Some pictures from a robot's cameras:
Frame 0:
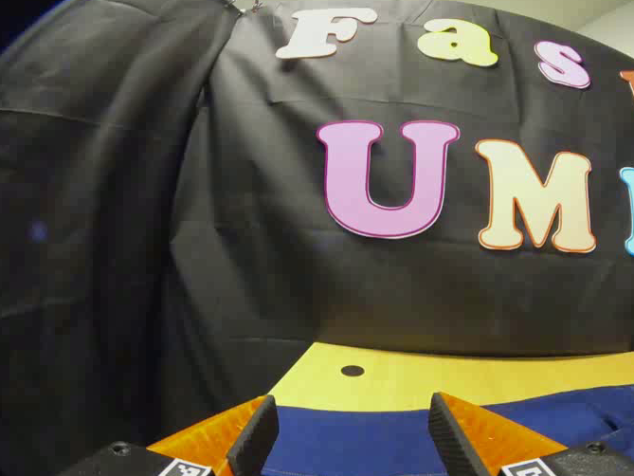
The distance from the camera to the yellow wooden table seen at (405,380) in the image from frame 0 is 51.3 centimetres.
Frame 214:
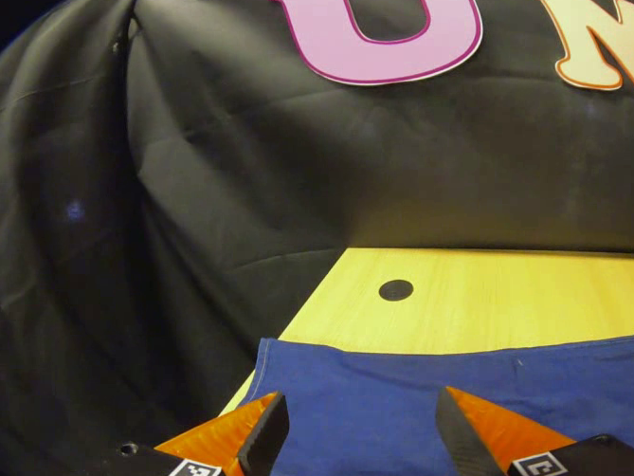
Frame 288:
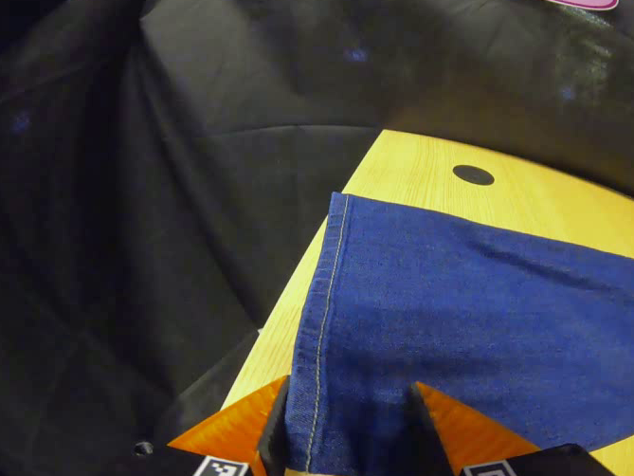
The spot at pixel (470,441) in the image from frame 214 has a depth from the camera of 7.5 centimetres.
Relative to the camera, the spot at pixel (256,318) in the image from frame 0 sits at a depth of 71.0 centimetres.
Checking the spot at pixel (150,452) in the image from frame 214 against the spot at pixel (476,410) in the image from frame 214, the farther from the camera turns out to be the spot at pixel (476,410) in the image from frame 214.
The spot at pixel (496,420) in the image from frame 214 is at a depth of 7.9 centimetres.
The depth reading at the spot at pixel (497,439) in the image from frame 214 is 6.6 centimetres.
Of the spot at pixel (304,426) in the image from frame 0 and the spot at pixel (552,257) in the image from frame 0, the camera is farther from the spot at pixel (552,257) in the image from frame 0.
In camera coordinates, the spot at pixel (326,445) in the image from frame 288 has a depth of 9.0 centimetres.
